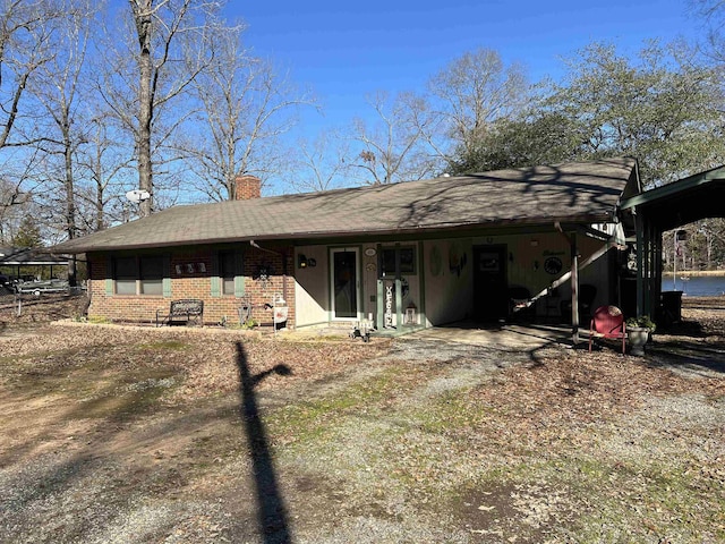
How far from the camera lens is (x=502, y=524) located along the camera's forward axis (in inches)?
122

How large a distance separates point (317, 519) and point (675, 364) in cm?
653

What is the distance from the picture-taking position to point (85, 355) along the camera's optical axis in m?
9.44

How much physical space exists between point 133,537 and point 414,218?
26.8 feet

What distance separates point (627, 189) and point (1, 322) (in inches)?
700

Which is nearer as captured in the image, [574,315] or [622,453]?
[622,453]

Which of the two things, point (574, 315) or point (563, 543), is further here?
point (574, 315)

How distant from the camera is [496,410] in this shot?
5.39m

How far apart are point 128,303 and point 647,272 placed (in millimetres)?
13050

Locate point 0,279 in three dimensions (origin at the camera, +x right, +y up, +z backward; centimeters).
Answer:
(-2444, -50, -3438)

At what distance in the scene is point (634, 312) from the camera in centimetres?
1185

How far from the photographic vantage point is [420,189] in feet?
44.5

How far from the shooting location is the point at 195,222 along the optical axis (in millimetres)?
14938

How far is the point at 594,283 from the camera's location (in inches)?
493

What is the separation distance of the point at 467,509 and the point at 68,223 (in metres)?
30.3

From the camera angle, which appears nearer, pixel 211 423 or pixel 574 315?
pixel 211 423

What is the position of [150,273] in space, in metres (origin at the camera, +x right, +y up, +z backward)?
(-5.92, -0.05, -14.20)

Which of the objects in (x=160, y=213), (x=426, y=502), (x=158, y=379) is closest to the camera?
(x=426, y=502)

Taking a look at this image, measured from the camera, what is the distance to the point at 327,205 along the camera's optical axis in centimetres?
1366

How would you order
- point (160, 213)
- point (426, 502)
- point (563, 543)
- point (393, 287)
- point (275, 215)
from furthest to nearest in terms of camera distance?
point (160, 213) > point (275, 215) > point (393, 287) > point (426, 502) > point (563, 543)

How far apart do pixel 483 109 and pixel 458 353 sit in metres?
29.7

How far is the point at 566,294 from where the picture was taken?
512 inches

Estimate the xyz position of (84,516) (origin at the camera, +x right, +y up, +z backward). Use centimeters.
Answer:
(-181, -159, -331)
